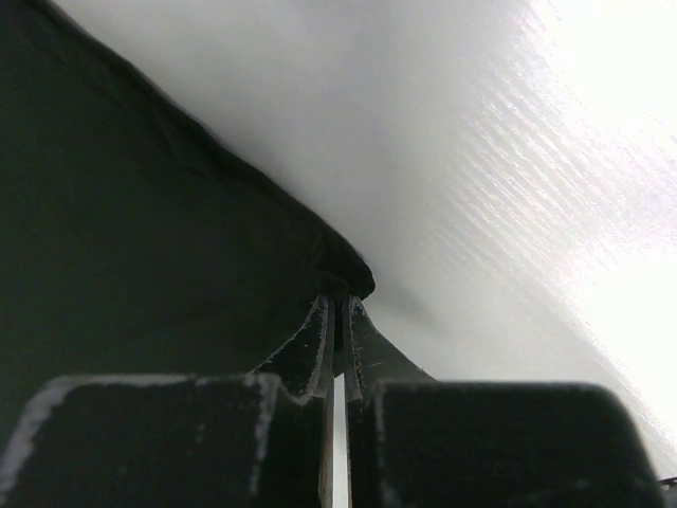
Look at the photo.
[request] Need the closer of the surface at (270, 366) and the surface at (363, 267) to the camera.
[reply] surface at (270, 366)
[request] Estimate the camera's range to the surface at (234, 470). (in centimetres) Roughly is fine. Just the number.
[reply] 3
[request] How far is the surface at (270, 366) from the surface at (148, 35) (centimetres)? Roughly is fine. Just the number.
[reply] 12
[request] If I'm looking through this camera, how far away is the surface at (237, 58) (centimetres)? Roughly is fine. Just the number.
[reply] 13
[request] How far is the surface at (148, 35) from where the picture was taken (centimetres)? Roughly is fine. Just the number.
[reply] 14
